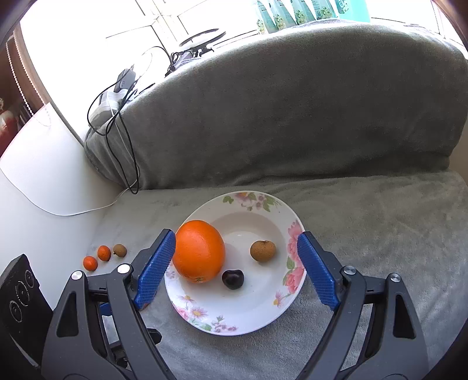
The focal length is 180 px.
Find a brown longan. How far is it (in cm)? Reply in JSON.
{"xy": [262, 250], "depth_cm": 18.4}
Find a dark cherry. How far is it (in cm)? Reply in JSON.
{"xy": [232, 278], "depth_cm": 17.8}
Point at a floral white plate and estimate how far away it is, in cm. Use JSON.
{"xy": [257, 310], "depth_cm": 14.5}
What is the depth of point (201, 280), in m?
0.172
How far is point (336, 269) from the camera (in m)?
0.068
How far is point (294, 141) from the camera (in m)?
0.230
